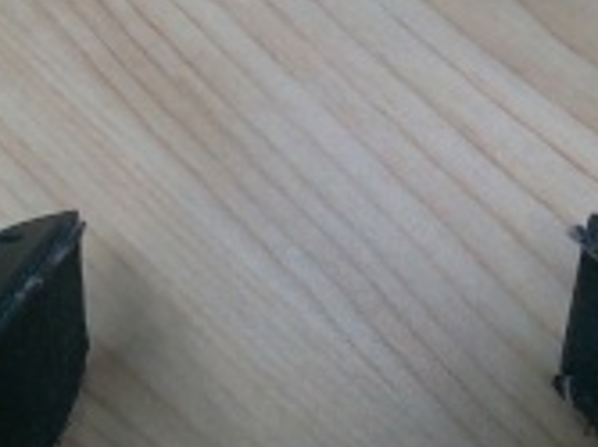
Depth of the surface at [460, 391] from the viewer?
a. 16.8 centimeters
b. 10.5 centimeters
b

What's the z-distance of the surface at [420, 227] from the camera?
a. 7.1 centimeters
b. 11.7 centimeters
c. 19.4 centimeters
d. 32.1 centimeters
b

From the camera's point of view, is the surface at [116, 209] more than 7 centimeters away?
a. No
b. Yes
b

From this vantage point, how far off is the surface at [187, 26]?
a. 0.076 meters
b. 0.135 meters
b

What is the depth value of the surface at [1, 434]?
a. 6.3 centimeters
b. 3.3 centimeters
a

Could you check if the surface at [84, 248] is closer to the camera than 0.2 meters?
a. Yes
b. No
a

